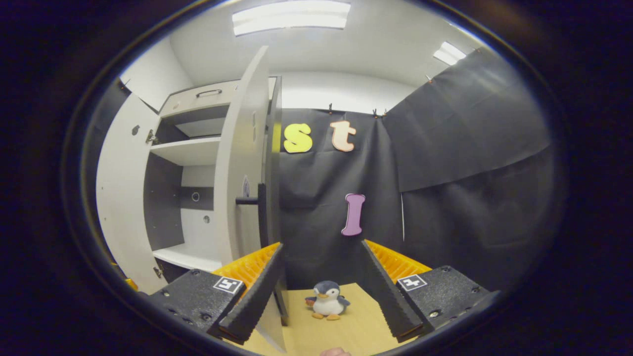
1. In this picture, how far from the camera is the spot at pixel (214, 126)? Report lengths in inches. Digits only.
21.0
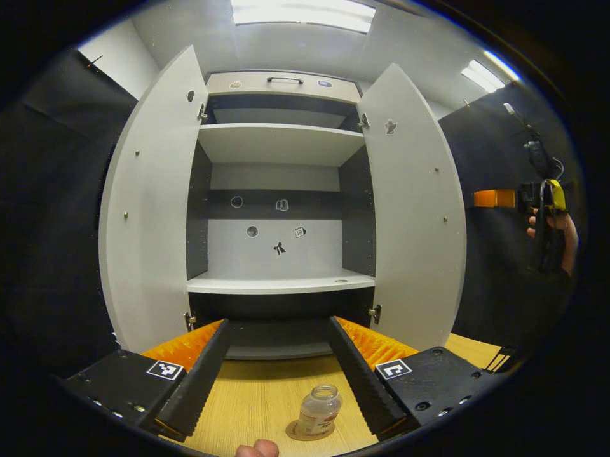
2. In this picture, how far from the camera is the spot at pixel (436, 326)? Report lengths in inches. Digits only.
9.9
